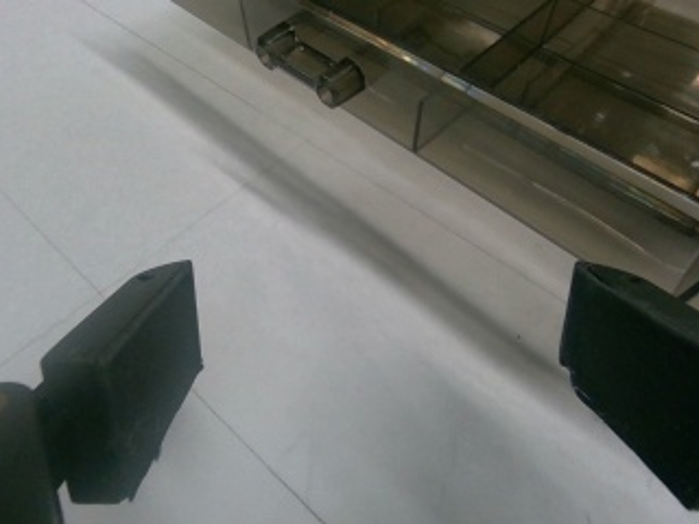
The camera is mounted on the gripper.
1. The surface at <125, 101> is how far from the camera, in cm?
From the lens, the surface at <125, 101> is about 19.6cm away.
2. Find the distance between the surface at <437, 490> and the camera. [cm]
The surface at <437, 490> has a depth from the camera of 12.0cm.
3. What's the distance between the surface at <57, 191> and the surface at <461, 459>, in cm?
The distance separating the surface at <57, 191> and the surface at <461, 459> is roughly 16.2cm.
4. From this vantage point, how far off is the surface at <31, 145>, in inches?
Measured from the camera, the surface at <31, 145> is 7.1in away.
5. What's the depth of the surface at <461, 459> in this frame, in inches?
In camera coordinates, the surface at <461, 459> has a depth of 4.9in.
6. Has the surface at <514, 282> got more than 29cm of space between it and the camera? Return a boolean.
false
